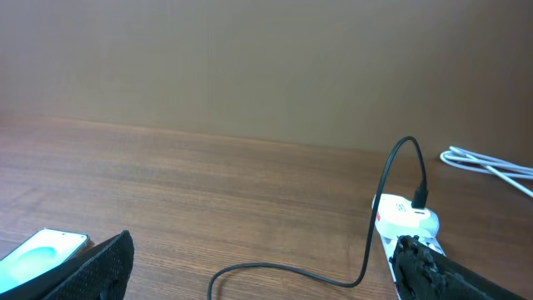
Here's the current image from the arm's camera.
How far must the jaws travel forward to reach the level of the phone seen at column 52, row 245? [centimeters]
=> 16.6 centimeters ahead.
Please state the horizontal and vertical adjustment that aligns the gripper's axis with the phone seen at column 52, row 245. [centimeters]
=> It's 25.0 centimeters left and 16.3 centimeters down.
